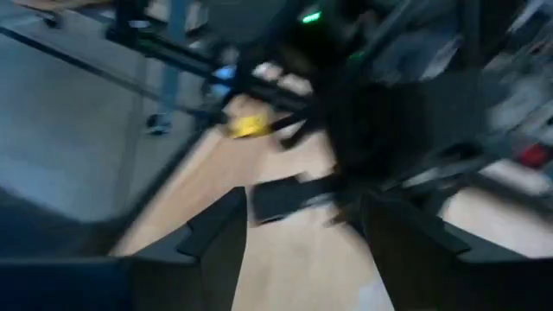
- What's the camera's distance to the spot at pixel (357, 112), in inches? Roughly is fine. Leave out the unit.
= 6
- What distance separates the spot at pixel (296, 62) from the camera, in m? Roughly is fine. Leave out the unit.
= 0.16
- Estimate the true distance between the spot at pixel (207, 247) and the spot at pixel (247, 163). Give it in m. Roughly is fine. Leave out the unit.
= 0.34
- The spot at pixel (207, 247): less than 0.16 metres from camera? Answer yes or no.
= Yes.
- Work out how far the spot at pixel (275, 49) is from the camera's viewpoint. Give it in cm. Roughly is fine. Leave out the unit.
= 15
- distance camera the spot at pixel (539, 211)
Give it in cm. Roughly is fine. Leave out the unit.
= 56
